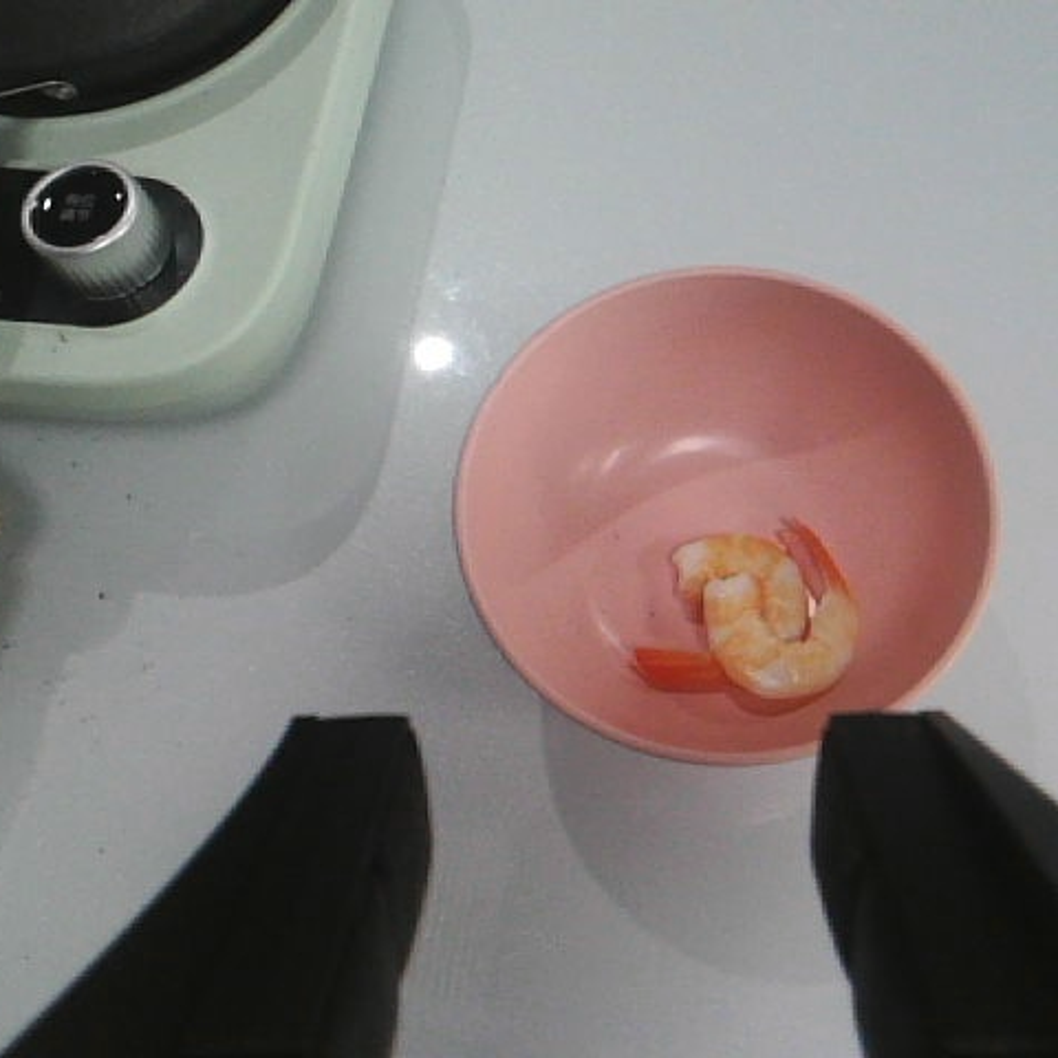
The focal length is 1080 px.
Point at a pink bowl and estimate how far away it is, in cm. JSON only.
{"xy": [702, 402], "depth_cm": 32.0}
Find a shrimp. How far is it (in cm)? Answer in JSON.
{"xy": [774, 649], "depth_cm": 29.3}
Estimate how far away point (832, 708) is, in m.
0.273
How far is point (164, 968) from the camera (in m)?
0.074
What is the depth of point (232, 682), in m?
0.320
